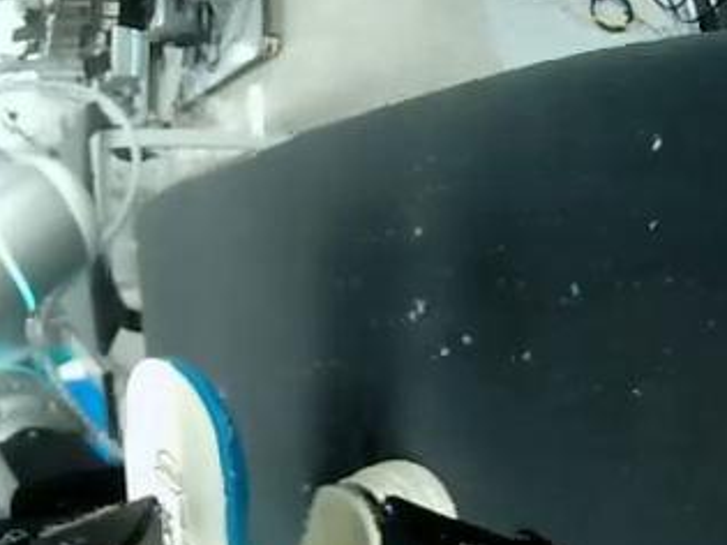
Is it the case that pixel column 624, row 243 is closer to the camera than pixel column 345, row 49? Answer: yes
Measured from the camera, is pixel column 215, row 419 farther than pixel column 465, row 167? Answer: no
closer to camera: pixel column 197, row 520 or pixel column 285, row 315? Answer: Going with pixel column 197, row 520.
